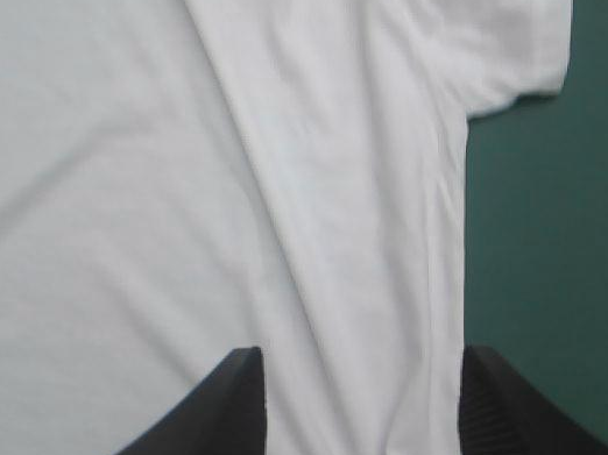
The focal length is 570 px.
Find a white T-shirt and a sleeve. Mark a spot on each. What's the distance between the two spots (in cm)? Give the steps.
White T-shirt: pixel (221, 165), depth ~ 35.6 cm
Sleeve: pixel (494, 42), depth ~ 35.4 cm
Difference across the image ~ 18.3 cm
Depth difference = 35.6 - 35.4 = 0.2 cm
Distance = sqrt(difference across the image**2 + depth difference**2) = sqrt(18.3**2 + 0.2**2) = 18.3 cm
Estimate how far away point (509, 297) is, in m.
0.34
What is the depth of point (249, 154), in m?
0.35
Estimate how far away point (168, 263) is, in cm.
34.7
